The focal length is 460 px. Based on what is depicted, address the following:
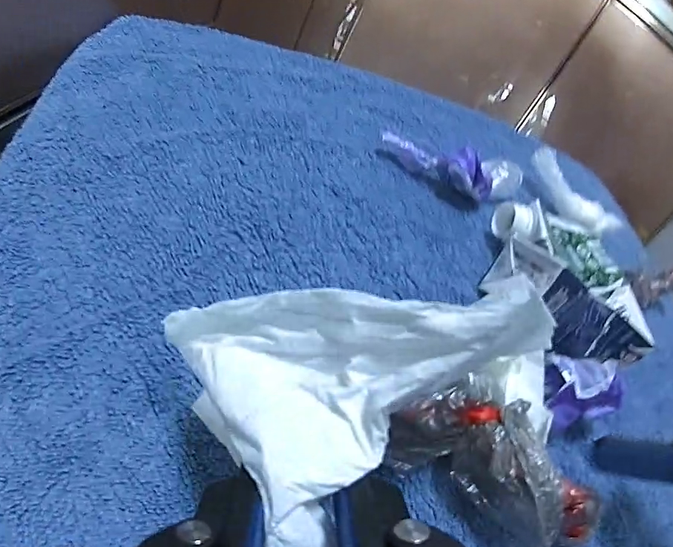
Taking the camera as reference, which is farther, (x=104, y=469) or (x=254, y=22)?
(x=254, y=22)

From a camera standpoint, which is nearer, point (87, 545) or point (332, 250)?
point (87, 545)

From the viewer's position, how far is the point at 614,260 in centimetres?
37.8

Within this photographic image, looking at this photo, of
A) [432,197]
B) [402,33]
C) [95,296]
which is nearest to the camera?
[95,296]

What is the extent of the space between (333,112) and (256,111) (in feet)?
0.204

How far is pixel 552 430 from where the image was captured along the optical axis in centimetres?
18.7

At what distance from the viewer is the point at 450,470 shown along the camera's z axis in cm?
17.2

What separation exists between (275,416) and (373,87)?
1.118ft

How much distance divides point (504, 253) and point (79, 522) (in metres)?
0.239

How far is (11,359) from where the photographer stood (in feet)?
0.420

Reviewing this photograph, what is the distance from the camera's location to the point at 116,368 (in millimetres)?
144

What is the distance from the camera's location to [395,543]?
7.0 cm

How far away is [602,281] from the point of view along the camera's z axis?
0.300 meters

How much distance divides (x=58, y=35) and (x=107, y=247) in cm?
22.3

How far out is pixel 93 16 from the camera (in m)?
0.285

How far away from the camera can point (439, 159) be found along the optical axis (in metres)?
0.294

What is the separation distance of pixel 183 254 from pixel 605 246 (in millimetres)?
383

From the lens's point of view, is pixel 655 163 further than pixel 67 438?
Yes

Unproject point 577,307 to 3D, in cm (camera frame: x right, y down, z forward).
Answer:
(13.1, 1.5, 22.1)

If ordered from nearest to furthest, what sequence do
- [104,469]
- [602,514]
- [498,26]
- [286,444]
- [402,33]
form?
[286,444] → [104,469] → [602,514] → [498,26] → [402,33]

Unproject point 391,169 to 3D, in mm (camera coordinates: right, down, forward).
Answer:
(37, -69, 296)

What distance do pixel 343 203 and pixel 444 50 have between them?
2.817 feet

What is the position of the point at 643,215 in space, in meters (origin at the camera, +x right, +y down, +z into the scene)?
(0.772, -0.166, 0.951)
